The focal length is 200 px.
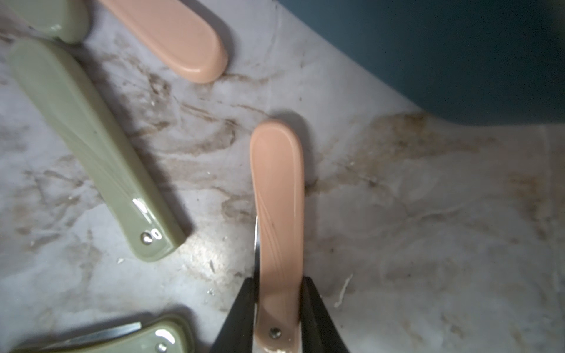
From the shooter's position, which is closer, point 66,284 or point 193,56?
point 193,56

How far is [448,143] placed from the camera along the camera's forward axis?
0.089 metres

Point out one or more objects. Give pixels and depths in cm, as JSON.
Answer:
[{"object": "sage knife", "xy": [91, 137], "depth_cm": 8.2}, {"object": "peach knife", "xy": [277, 183], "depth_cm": 8.4}, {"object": "counter", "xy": [428, 229], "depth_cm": 9.3}]

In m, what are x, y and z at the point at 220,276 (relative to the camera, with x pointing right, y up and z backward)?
(-0.028, -0.046, -0.097)

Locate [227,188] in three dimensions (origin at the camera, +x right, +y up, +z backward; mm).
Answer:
(-23, -6, -92)

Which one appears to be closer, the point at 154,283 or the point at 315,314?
the point at 315,314

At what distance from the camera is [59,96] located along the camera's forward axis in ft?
0.264

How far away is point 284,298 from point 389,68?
0.340ft

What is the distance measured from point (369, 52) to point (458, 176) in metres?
0.066

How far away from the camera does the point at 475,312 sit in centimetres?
9.7

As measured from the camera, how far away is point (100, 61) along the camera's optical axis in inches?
3.47

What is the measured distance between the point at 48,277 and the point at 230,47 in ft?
0.447

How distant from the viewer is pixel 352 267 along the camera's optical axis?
0.095 metres

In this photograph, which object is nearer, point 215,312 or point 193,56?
point 193,56

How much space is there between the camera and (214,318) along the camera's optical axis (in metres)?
0.099

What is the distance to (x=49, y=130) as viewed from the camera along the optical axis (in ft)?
0.301

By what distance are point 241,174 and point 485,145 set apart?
0.111 meters

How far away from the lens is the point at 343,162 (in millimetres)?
90
